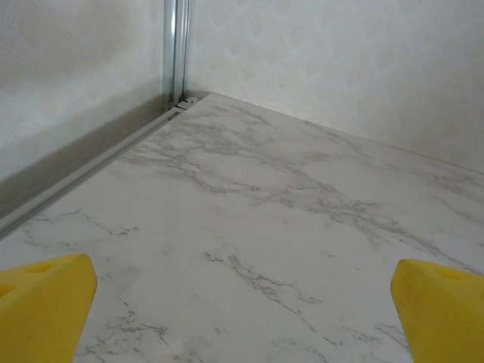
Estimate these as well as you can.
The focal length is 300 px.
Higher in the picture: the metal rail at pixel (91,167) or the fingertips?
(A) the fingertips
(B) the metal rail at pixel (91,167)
(B) the metal rail at pixel (91,167)
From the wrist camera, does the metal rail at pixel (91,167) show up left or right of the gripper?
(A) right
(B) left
(B) left
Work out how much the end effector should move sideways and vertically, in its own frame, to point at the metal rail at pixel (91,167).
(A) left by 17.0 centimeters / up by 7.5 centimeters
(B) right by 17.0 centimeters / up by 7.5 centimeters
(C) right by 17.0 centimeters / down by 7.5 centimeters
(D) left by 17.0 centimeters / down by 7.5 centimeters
(D) left by 17.0 centimeters / down by 7.5 centimeters
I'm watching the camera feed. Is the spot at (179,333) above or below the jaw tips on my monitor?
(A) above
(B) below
(B) below
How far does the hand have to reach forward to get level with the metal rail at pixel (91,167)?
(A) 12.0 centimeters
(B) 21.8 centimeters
(B) 21.8 centimeters
